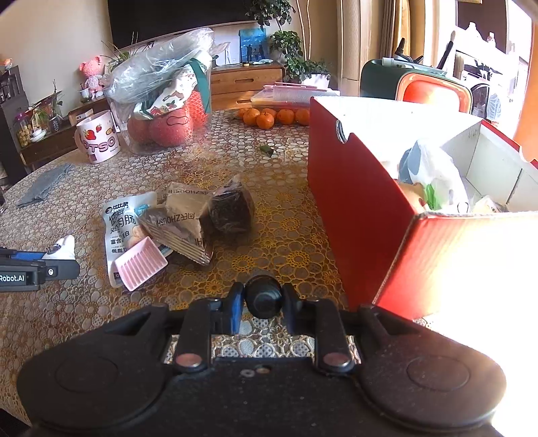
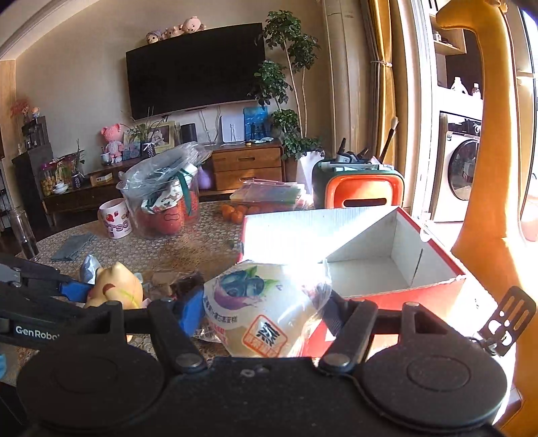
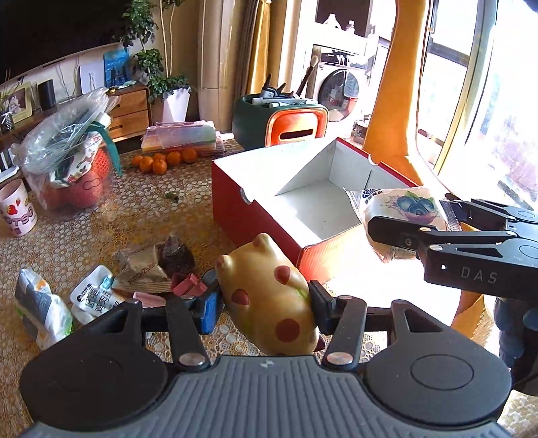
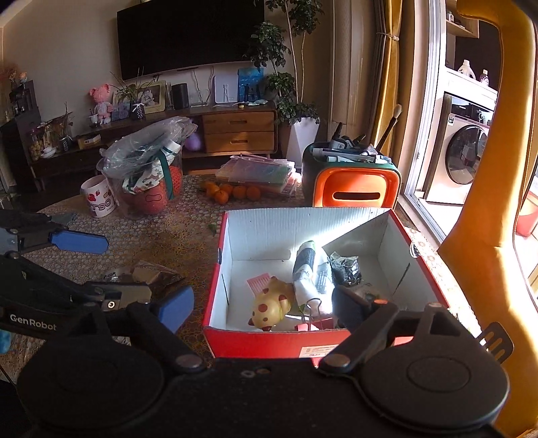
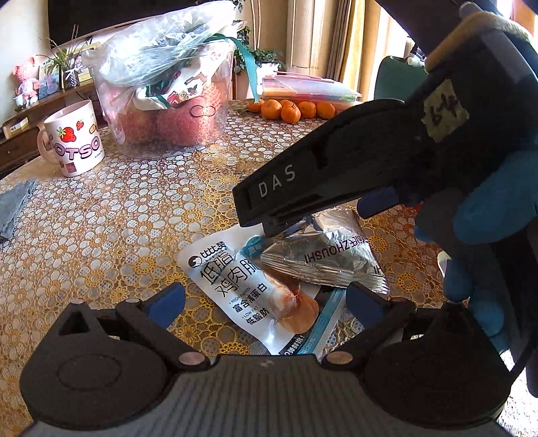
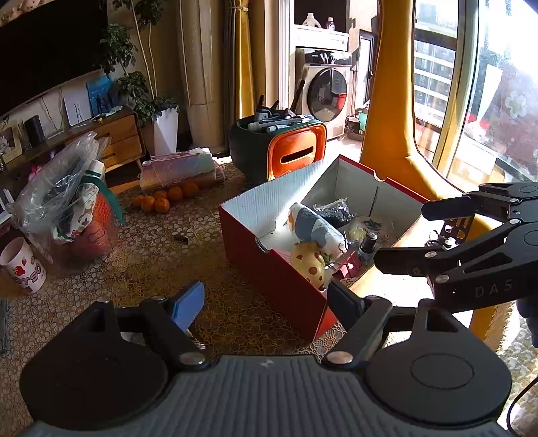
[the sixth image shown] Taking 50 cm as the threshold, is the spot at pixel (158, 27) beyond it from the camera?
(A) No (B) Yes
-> B
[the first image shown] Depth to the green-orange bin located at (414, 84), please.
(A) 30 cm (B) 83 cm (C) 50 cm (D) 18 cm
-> A
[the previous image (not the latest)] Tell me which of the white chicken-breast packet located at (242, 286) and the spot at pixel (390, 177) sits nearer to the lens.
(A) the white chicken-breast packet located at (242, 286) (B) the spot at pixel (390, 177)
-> B
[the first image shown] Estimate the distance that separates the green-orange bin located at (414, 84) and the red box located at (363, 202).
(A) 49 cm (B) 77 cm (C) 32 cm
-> C
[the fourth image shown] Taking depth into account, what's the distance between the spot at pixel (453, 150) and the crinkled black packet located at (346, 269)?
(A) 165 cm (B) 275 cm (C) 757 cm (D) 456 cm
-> A
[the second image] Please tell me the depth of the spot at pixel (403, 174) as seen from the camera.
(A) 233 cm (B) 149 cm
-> B
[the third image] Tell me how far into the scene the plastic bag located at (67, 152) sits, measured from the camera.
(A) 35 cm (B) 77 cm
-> A
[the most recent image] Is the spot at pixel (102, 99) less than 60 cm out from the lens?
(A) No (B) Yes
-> A
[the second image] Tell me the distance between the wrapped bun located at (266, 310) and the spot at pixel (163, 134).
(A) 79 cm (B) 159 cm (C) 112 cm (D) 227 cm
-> D
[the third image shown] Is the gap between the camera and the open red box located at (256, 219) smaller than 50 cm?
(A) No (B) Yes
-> B
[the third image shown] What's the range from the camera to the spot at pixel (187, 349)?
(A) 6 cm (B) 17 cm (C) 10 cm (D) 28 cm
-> A
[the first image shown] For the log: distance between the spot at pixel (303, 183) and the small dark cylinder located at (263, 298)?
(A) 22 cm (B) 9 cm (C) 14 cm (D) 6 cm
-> A
